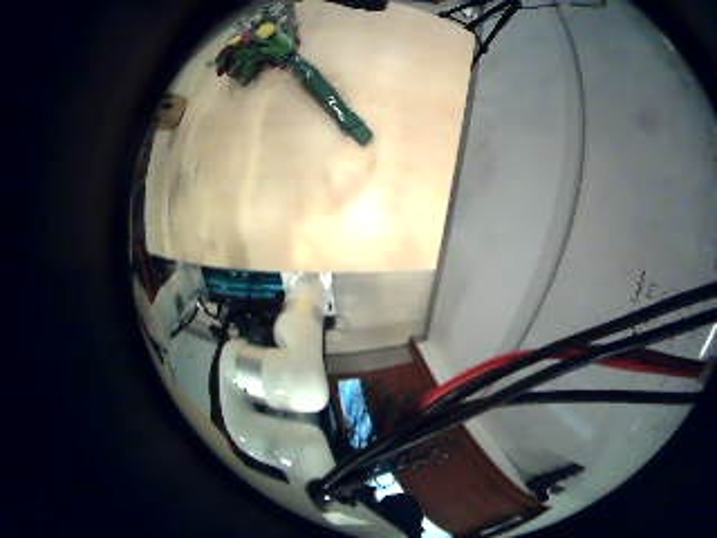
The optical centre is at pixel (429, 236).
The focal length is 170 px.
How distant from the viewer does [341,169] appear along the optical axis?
1.017 ft

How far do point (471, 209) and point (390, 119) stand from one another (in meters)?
0.775

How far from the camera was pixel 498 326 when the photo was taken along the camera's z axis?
809 millimetres

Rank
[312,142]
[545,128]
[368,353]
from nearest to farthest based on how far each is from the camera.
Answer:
[312,142] < [545,128] < [368,353]

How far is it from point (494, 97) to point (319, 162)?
1.057m

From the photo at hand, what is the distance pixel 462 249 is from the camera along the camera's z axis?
1.077 m

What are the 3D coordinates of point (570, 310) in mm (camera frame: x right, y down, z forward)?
(557, 294, 511)

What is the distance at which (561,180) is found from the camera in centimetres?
55.4

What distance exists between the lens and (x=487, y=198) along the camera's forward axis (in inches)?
35.43

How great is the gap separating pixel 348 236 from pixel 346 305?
3.377ft

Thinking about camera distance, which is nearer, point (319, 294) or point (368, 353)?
point (319, 294)

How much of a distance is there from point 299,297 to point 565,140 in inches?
39.93

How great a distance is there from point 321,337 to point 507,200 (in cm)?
87.8

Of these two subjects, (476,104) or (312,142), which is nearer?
(312,142)

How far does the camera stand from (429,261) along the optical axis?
1.556 ft

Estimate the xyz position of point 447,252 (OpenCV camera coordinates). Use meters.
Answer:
(0.119, 0.112, 1.221)

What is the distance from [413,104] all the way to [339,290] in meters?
1.189

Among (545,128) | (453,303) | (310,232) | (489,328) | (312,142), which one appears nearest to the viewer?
(312,142)

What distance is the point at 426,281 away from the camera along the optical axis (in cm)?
136.2

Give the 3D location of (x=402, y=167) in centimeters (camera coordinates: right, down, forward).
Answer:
(-6.5, -15.9, 36.3)

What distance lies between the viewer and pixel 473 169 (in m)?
0.981

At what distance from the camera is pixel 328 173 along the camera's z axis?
0.301 metres

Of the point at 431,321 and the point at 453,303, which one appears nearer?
the point at 453,303
